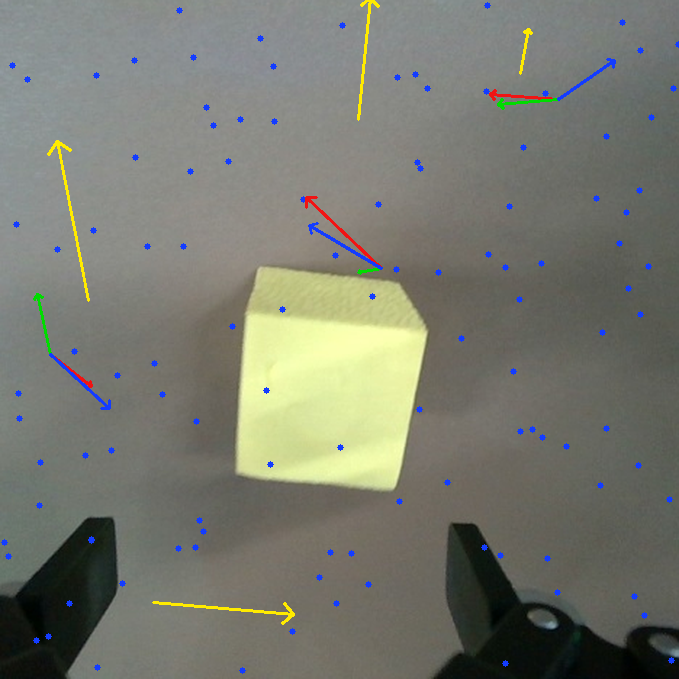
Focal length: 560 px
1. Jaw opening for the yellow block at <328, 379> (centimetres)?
5.9cm
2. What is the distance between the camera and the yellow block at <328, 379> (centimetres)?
18.6cm
